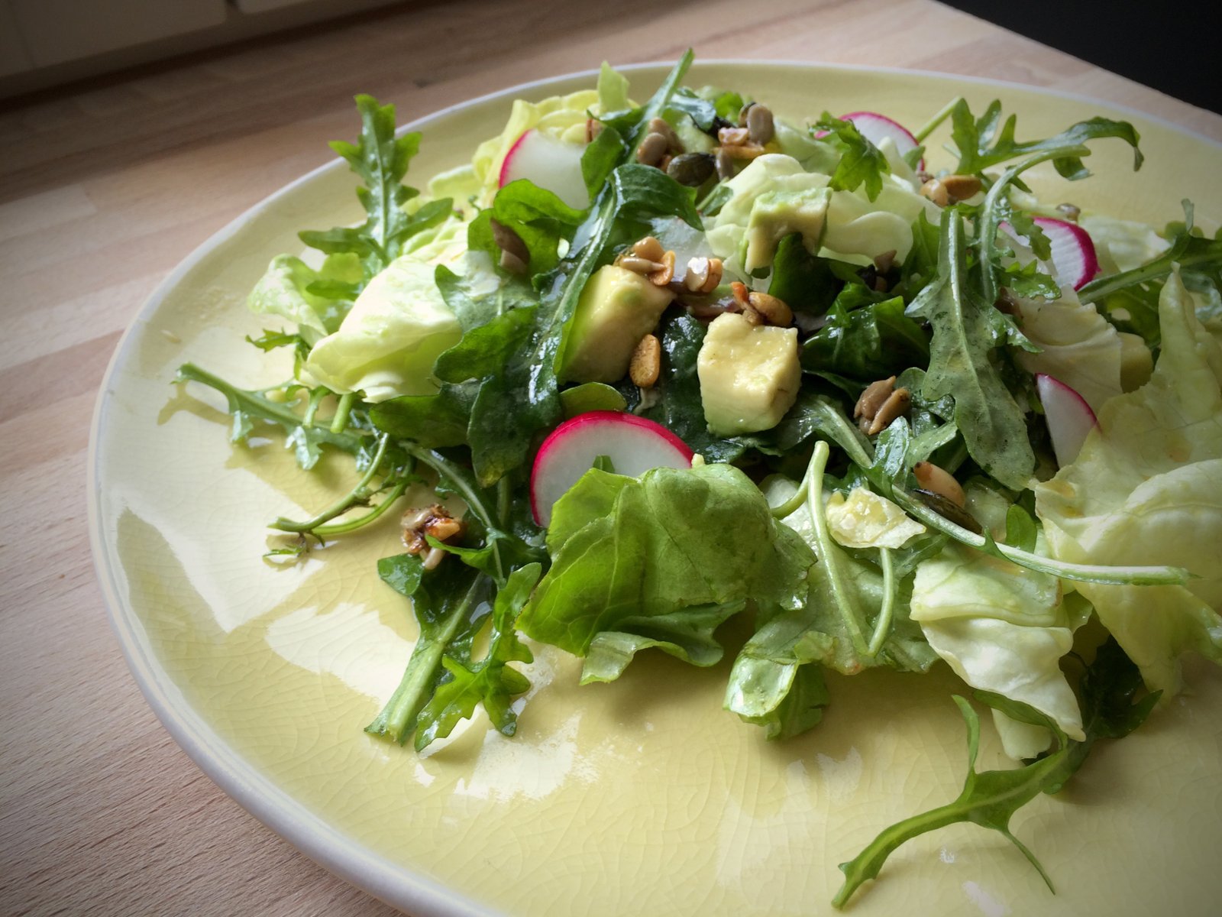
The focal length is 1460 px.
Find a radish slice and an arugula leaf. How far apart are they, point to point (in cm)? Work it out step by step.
Radish slice: at (596, 442), depth: about 29.1 cm
Arugula leaf: at (549, 328), depth: about 30.8 cm
Offset in the image plane: about 2.6 cm
Depth offset = 30.8 - 29.1 = 1.7 cm
Total distance = sqrt(offset in the image plane^2 + depth offset^2) = sqrt(2.6^2 + 1.7^2) = 3.1 cm
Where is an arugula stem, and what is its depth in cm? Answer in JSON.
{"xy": [1045, 562], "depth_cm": 25.4}
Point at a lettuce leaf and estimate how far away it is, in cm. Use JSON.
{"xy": [660, 565], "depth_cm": 26.8}
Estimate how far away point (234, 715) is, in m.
0.262
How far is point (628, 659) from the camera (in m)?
0.261
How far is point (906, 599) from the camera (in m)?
0.269
